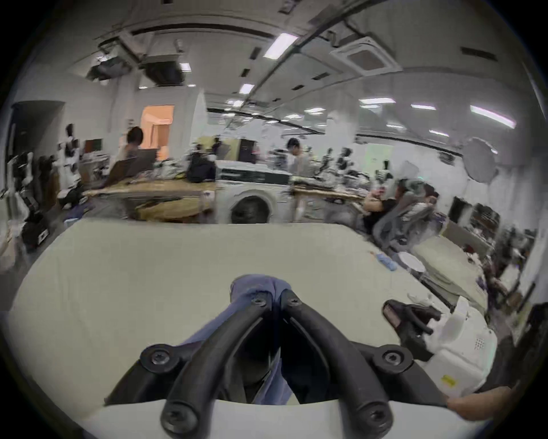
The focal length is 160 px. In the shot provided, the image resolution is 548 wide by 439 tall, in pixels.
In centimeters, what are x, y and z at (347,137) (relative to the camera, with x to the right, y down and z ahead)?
(304.3, -344.1, 577.7)

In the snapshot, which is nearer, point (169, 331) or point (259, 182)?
point (169, 331)

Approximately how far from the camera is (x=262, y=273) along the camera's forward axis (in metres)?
0.59

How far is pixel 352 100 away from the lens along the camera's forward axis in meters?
5.08

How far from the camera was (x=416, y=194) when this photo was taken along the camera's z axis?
3.328 feet

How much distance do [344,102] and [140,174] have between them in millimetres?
7250

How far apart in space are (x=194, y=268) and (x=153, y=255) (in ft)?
0.66

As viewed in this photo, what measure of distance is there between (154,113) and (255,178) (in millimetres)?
6082

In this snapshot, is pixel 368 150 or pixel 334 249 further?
pixel 368 150

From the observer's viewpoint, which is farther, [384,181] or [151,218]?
[384,181]

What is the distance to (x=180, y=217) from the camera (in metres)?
1.19

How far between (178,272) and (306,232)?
75.3 centimetres

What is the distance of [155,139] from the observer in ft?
14.63

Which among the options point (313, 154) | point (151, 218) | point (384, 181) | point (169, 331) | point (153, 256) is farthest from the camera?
point (313, 154)

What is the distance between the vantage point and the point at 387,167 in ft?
11.24

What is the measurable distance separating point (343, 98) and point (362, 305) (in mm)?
7350

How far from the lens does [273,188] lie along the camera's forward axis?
50.02 inches

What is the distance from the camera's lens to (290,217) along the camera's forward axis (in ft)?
4.91

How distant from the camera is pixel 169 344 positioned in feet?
0.87

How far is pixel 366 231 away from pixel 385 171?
122.36 inches

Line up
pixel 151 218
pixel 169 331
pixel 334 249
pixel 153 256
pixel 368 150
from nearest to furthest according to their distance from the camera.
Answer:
pixel 169 331, pixel 153 256, pixel 334 249, pixel 151 218, pixel 368 150

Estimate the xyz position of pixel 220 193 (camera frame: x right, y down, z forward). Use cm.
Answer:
(-39.2, -19.0, 113.5)

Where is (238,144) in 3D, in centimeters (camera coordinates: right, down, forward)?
(-161.9, -345.1, 678.5)
